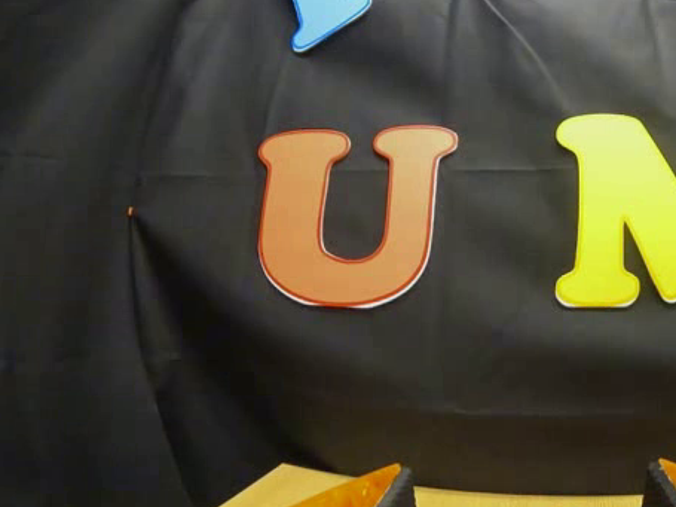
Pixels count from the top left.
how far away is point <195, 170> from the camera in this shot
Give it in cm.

Estimated at 77.9 centimetres.

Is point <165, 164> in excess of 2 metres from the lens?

no

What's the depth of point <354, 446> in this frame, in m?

Point <354, 446> sits about 0.706 metres away.

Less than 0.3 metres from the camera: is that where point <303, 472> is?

no

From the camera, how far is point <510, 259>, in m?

Estimated at 0.591 metres.

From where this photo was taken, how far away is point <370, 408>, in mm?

I'd say 674 millimetres.

